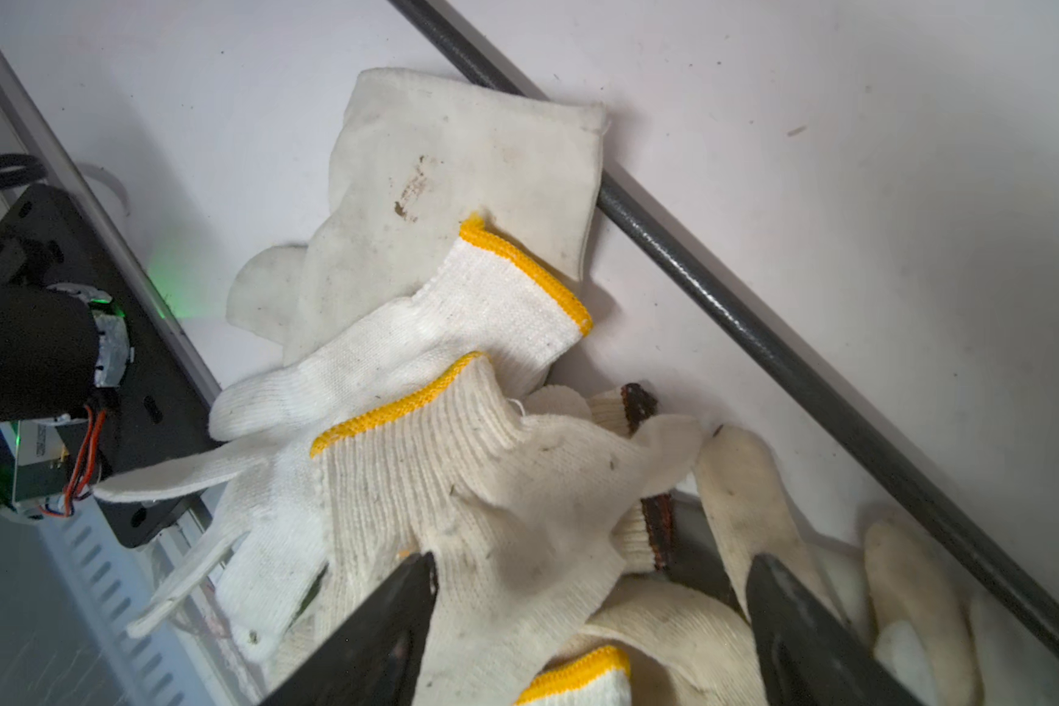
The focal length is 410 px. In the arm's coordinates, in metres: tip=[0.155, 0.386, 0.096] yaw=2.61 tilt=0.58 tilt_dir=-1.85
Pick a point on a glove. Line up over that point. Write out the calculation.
Glove: at (473, 483)
Where the gripper would land: (607, 521)
Error right in the picture ~ -0.045 m
Error up in the picture ~ 0.009 m
Picture right, in the arm's axes = (cos(yaw), sin(yaw)) = (cos(2.61), sin(2.61)) = (-0.862, 0.507)
Picture up, in the arm's axes = (-sin(yaw), cos(yaw)) = (-0.507, -0.862)
Move = error right * picture right + error up * picture up = -0.045 * (-0.862, 0.507) + 0.009 * (-0.507, -0.862) = (0.034, -0.031) m
Target = tip + move = (0.155, 0.386) + (0.034, -0.031) = (0.189, 0.355) m
Distance to move = sqrt(0.034**2 + (-0.031)**2) = 0.046 m
Lined up before the move (within 0.02 m)? 0.046 >= 0.02, so no
